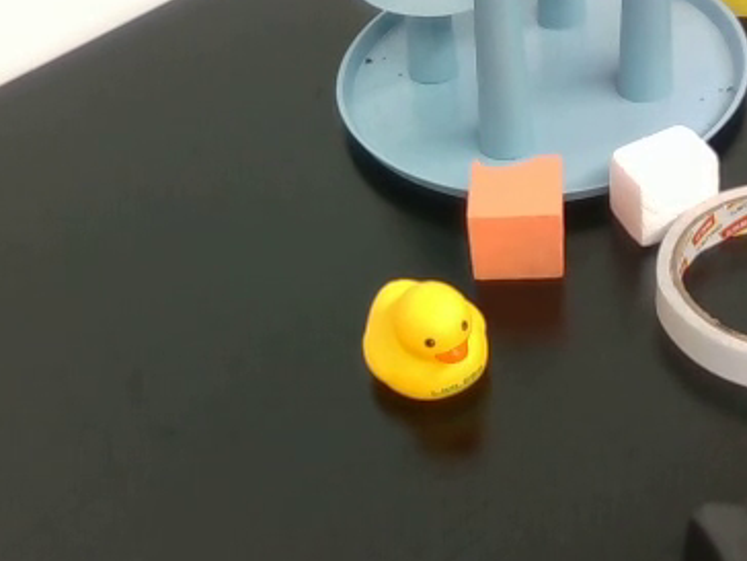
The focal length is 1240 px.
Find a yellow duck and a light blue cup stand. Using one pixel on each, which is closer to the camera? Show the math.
Yellow duck: at (425, 335), depth ≈ 48.1 cm
Light blue cup stand: at (620, 50), depth ≈ 61.2 cm
Depths: 48.1 < 61.2
Closer to the camera: yellow duck
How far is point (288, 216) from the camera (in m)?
0.59
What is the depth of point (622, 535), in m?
0.44
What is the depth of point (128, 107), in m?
0.68
